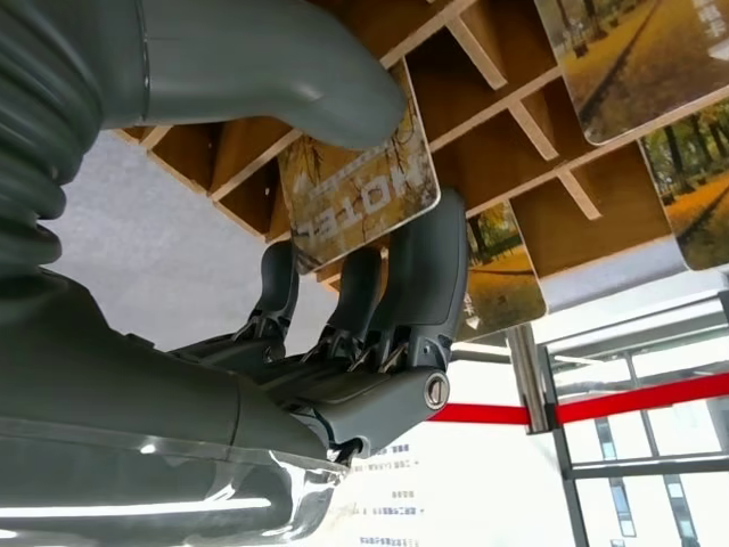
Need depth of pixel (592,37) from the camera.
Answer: About 4.2 inches.
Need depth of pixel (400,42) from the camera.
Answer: About 4.4 inches.
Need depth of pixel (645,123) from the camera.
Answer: About 4.0 inches.
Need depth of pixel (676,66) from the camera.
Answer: About 3.9 inches.
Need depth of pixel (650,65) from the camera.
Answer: About 4.0 inches.
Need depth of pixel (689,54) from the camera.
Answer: About 3.8 inches.
